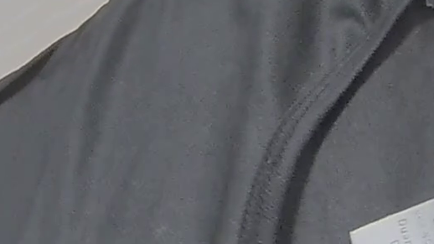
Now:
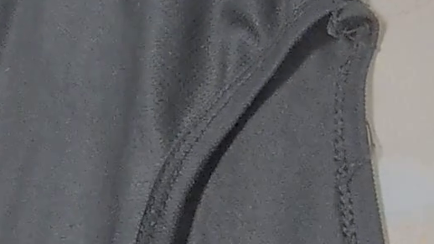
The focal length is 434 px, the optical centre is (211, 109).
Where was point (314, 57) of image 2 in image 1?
[416, 32]
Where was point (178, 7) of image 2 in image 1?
[290, 9]
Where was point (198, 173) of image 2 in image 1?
[312, 134]
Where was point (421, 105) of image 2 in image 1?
out of view
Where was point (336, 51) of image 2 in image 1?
out of view
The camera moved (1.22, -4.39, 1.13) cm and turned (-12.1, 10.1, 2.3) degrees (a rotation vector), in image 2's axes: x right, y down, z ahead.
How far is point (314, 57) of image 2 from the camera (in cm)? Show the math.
Match in image 1: (416, 32)
Lens distortion: too large to triangulate
Estimated depth ~ 13.1 cm
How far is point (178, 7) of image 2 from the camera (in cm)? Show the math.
Match in image 1: (290, 9)
Lens distortion: small
Corrected for the turn = (290, 9) rotated by (12.1, -10.1, -2.3) degrees = (209, -93)
Disparity in y = -93 - 7 = -100 px
Pixels from centre = -93 - 109 = -202 px
Depth = (focal length * move down - pixels from centre * move ahead) / disparity = (434 * (-4.39) - (-202) * 1.13) / (-100) = (-1905.26 - (-228.26)) / (-100) = -1677 / (-100) = 16.8 cm
